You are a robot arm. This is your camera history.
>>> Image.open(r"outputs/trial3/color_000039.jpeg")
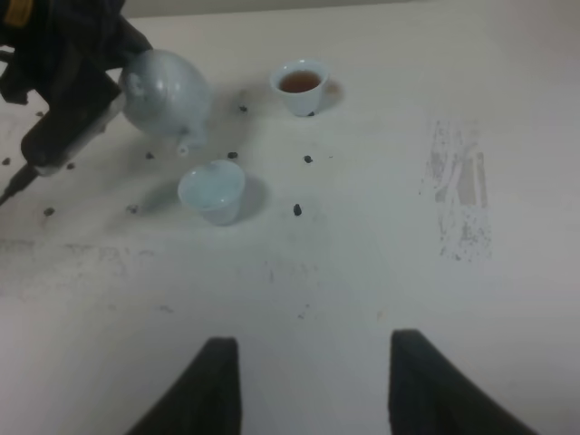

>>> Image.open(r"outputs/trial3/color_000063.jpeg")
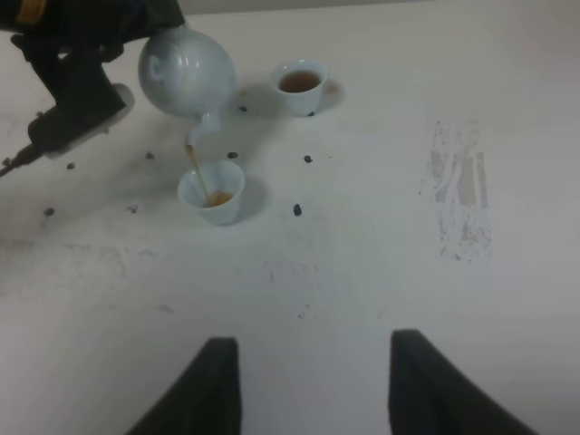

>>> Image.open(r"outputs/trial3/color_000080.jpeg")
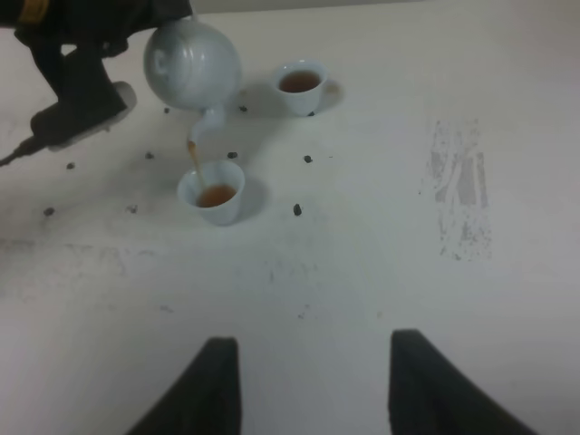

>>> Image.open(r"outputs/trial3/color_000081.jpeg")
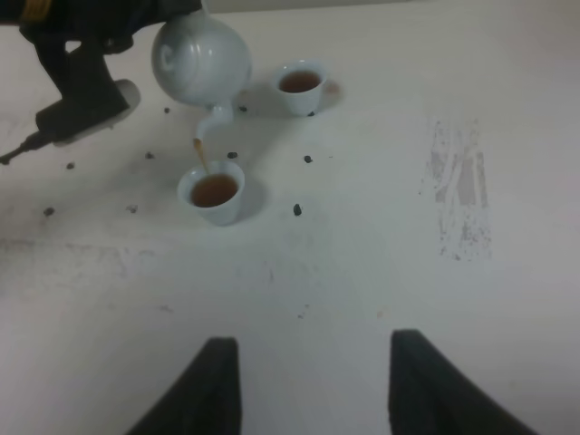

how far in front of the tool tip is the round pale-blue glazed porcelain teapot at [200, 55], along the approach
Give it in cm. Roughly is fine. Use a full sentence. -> Projected onto the approach axis, the distance from the fingertips to the round pale-blue glazed porcelain teapot at [200, 55] comes to 33 cm.
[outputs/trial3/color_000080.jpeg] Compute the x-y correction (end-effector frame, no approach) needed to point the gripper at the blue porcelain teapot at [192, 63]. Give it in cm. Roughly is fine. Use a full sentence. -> You point straight at the blue porcelain teapot at [192, 63] after moving 7 cm to the left and 3 cm up.
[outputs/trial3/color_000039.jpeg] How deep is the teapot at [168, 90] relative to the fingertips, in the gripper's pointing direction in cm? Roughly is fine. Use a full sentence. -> Moving straight along its axis, the tool tip reaches the level of the teapot at [168, 90] after 31 cm.
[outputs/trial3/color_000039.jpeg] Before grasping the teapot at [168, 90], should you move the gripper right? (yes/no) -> No
